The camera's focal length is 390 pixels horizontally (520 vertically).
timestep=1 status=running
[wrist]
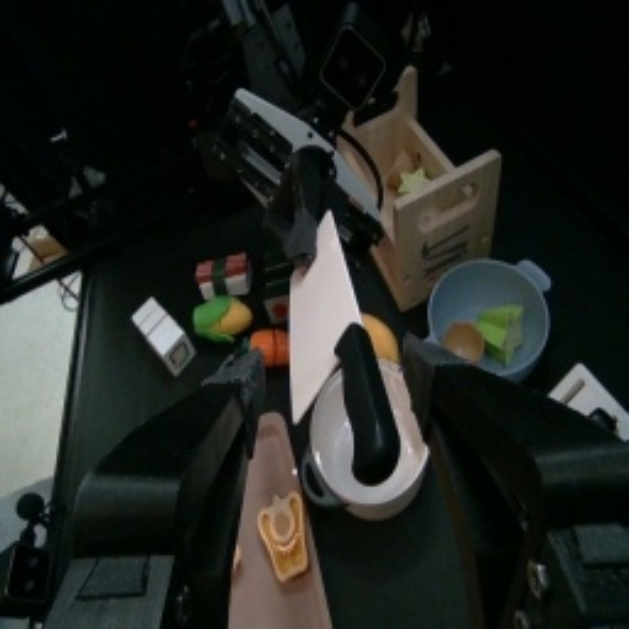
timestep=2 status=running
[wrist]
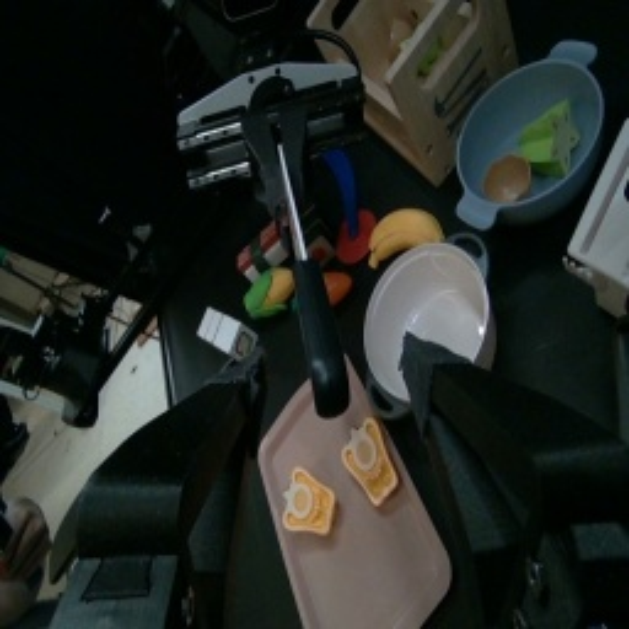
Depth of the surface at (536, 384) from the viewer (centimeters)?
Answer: Estimated at 34.4 centimeters.
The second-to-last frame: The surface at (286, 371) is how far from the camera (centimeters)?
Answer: The camera is 53.0 centimeters from the surface at (286, 371).
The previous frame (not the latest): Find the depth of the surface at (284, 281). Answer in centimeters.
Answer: Somewhere near 55.9 centimeters.
